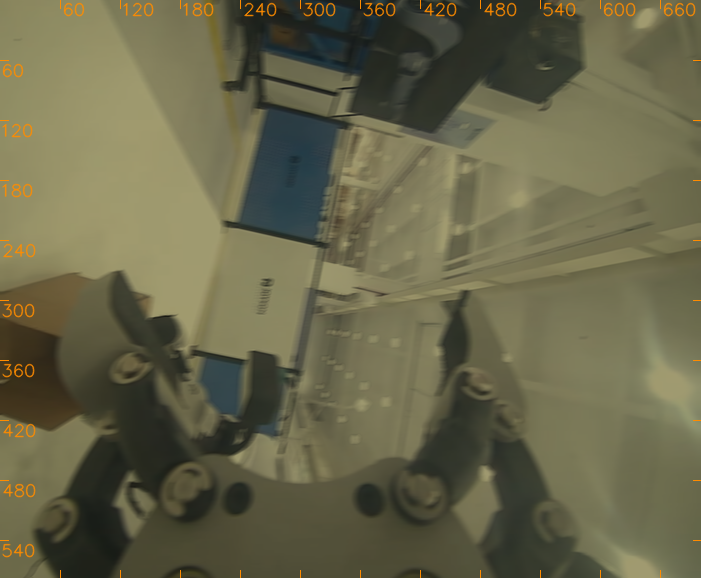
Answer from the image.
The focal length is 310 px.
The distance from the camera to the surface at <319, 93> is eleven feet.
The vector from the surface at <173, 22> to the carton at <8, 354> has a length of six feet.
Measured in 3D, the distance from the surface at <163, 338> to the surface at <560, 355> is eighteen feet.
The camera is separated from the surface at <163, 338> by one foot.
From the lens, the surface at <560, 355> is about fifteen feet away.
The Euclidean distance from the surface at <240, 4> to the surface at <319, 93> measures five feet.
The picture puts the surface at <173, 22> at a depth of four feet.
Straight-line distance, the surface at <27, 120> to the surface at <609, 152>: fourteen feet.
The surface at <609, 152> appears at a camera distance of ten feet.
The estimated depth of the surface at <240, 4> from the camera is six feet.
